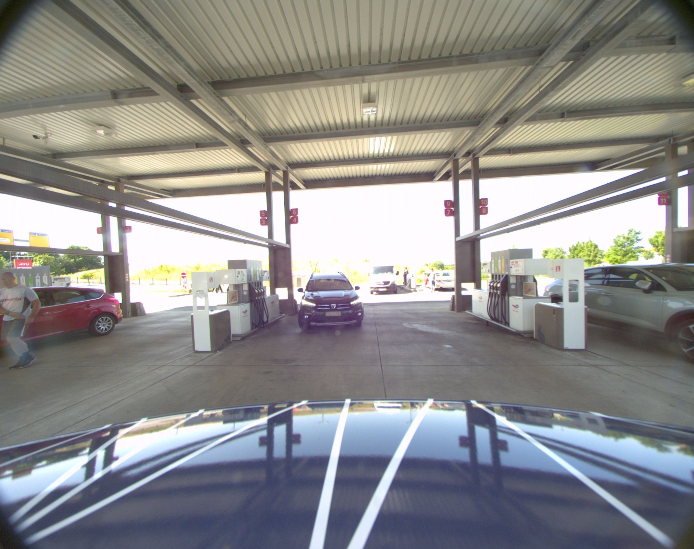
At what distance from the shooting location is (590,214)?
4194mm

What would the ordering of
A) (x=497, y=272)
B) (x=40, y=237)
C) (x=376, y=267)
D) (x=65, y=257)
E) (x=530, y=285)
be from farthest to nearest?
(x=40, y=237)
(x=376, y=267)
(x=65, y=257)
(x=497, y=272)
(x=530, y=285)

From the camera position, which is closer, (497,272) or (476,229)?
(497,272)

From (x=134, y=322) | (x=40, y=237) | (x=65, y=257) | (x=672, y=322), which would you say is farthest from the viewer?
(x=40, y=237)

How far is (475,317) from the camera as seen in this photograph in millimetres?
7648

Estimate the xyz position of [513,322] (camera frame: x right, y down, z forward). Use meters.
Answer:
(3.77, 1.02, 5.55)

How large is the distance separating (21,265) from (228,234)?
31992 mm

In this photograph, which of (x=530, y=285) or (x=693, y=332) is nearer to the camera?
(x=693, y=332)

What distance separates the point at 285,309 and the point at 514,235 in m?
8.04

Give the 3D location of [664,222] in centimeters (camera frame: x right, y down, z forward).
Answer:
(1073, -185, 826)

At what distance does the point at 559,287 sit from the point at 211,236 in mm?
6494

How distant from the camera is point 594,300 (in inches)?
203

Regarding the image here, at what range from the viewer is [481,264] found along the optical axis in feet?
28.4

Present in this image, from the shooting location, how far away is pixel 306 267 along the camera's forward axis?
53.0 meters

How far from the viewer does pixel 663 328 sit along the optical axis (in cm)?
394

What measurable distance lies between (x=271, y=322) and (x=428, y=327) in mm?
4840

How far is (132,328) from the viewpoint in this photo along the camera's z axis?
858 centimetres

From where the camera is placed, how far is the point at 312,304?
633 centimetres

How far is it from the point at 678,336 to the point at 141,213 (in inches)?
317

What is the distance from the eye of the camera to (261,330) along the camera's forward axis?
7.13 meters

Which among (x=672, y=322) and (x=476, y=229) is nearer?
(x=672, y=322)

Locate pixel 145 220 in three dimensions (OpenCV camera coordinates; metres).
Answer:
(-2.76, -0.77, 3.32)

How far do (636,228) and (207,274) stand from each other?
65.3 m
